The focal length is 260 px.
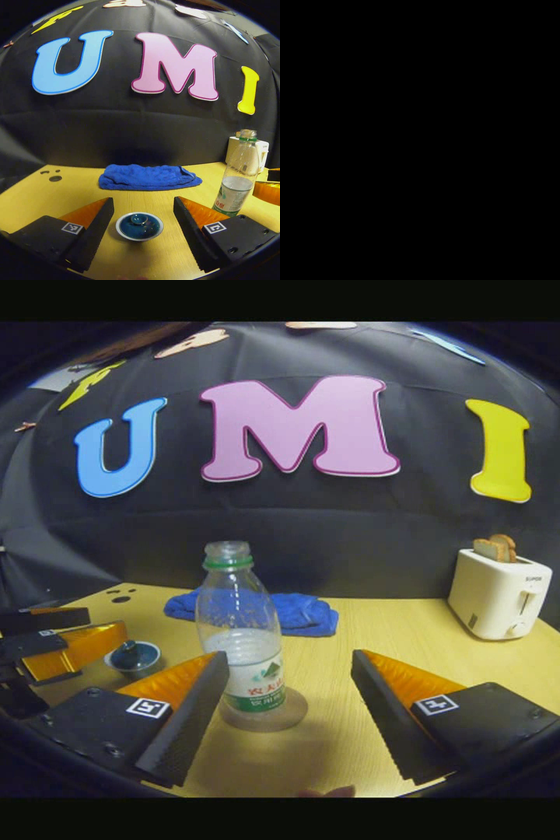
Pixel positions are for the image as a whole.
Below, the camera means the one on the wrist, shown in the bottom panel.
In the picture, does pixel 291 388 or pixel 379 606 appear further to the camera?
pixel 379 606

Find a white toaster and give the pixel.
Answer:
(500,594)

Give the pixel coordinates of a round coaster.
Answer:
[283,718]

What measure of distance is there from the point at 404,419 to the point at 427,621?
50.2 centimetres

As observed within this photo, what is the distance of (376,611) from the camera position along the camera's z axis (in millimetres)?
531

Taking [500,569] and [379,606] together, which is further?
[379,606]

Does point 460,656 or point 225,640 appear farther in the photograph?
point 460,656

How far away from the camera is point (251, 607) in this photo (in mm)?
189

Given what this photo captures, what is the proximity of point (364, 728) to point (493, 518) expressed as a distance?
0.61 metres

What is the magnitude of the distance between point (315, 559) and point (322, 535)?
6.9 cm

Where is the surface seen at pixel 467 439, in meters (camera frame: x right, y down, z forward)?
(0.431, -0.324, 0.387)

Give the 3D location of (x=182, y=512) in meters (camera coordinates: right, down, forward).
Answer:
(-0.230, -0.129, 0.548)

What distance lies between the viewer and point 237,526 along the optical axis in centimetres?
55.0

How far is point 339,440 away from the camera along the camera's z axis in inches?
17.32

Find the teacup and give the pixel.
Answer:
(135, 657)

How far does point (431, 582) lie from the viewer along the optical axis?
0.55m

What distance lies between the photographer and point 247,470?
48.4cm

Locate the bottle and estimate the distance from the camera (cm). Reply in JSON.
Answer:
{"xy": [244, 633], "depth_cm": 18.6}

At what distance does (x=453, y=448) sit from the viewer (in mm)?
406

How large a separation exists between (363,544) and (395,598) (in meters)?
0.20

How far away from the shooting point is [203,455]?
0.48m
